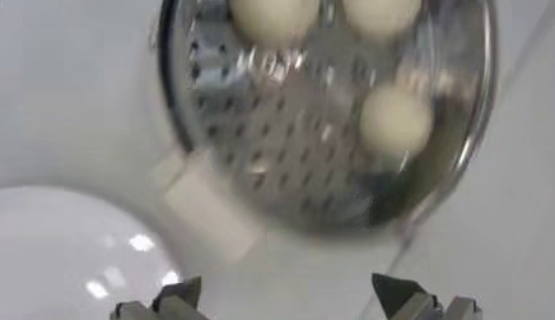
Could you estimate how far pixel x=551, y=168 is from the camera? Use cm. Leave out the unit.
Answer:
55.9
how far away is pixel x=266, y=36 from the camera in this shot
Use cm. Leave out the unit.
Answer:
34.7
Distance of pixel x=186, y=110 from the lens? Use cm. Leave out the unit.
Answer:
33.4
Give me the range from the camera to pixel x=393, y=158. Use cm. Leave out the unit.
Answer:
41.2
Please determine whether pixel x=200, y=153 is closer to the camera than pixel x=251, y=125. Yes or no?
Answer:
Yes
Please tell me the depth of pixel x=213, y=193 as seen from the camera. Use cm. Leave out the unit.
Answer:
30.0
